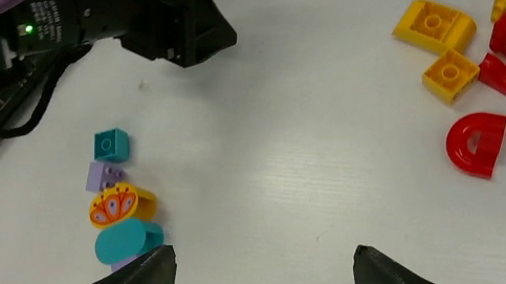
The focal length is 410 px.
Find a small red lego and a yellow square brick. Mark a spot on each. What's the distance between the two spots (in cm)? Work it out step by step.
Small red lego: at (483, 125), depth: about 31.7 cm
Yellow square brick: at (453, 72), depth: about 33.5 cm
Difference in the image plane: about 4.8 cm
Depth difference = 33.5 - 31.7 = 1.8 cm
Total distance = sqrt(difference in the image plane^2 + depth difference^2) = sqrt(4.8^2 + 1.8^2) = 5.1 cm
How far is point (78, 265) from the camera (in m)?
0.458
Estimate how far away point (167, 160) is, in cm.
44.1
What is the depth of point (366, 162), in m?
0.363
